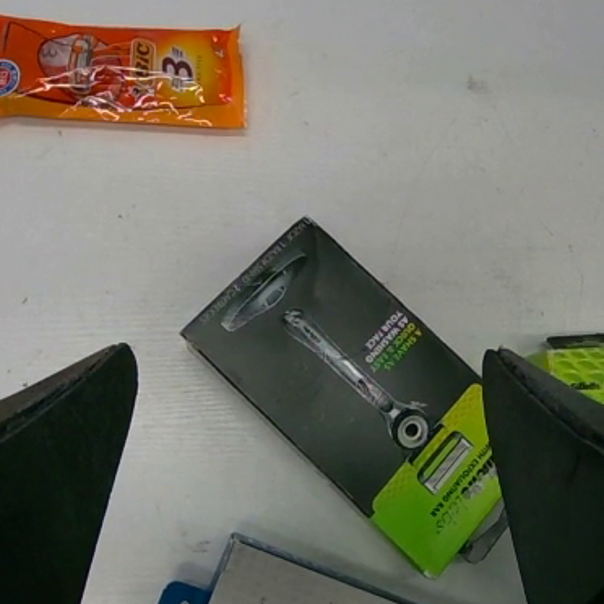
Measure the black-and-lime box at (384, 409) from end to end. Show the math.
Actual size ≈ 18.2 cm
Opposite edges: (243, 271), (489, 512)
Size in the image = √((489 − 243)² + (512 − 271)²) = 344 px
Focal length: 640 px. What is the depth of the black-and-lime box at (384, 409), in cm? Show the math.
Distance = focal length × actual size / size in the image = 640 × 18.2 / 344 = 33.9 cm
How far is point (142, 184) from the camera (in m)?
0.41
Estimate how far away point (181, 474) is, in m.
0.36
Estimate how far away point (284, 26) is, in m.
0.45
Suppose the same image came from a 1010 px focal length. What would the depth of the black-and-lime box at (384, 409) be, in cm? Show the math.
Distance = focal length × actual size / size in the image = 1010 × 18.2 / 344 = 53.4 cm
